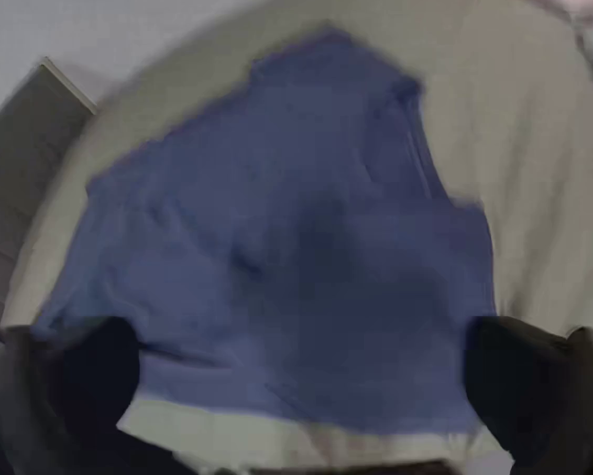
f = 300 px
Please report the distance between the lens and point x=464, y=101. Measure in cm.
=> 26.5
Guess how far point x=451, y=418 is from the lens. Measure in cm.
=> 16.3
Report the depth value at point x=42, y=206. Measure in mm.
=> 775
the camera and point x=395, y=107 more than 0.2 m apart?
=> yes
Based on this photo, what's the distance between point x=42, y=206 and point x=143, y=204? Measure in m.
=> 0.727
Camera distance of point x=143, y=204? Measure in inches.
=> 16.5
